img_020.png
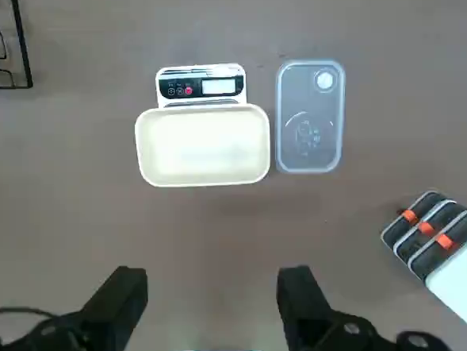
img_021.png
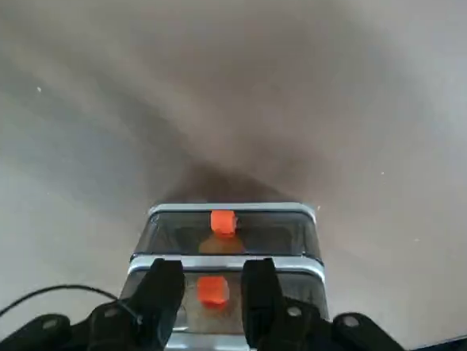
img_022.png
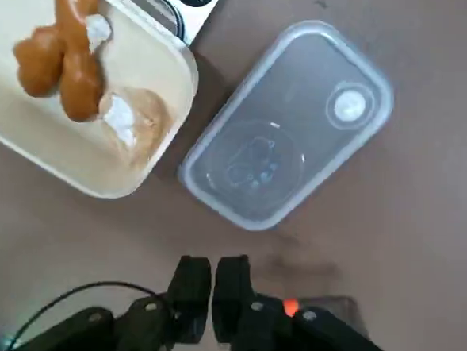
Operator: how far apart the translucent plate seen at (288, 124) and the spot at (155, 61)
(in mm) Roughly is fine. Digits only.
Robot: 123
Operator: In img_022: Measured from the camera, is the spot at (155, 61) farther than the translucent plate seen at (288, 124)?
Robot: No.
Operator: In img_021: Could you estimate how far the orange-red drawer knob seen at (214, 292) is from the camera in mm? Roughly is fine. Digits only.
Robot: 169
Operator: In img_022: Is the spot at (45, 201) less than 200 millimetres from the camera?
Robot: No.
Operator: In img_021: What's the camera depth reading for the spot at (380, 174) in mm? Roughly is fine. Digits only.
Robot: 205
